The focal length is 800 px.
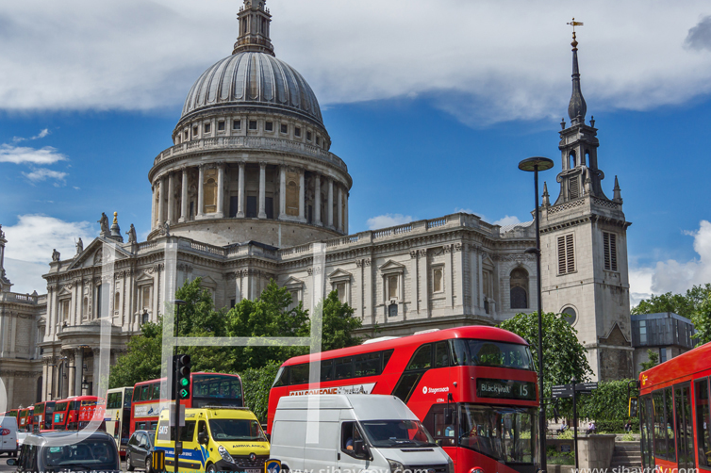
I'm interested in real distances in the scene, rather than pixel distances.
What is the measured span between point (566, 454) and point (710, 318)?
10.6m

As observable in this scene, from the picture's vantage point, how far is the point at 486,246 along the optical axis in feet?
201

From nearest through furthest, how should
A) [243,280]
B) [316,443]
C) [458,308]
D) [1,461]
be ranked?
[316,443]
[1,461]
[458,308]
[243,280]

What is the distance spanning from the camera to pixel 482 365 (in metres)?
21.3

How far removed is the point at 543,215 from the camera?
5810 centimetres

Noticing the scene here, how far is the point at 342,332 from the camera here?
5341 cm

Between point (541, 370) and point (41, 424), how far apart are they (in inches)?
1447

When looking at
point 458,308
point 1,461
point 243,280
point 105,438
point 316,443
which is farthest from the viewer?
point 243,280

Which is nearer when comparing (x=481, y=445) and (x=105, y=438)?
(x=105, y=438)

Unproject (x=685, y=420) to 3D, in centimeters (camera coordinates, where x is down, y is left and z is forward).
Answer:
(312, -557, 1380)

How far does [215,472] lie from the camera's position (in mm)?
23430

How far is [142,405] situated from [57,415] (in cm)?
1711

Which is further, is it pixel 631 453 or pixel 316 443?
pixel 631 453

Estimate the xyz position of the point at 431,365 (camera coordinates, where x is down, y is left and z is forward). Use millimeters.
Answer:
(3581, -2107, 22433)

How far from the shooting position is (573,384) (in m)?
26.5

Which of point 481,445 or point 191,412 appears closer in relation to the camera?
point 481,445

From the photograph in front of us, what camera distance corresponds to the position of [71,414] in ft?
153

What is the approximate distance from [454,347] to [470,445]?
261 cm

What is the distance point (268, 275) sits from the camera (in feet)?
231

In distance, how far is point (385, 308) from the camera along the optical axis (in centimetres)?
6330

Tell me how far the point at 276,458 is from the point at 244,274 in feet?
158

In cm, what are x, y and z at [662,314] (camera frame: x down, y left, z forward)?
(559, -2205, 5852)

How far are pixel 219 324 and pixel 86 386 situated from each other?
58.3 feet
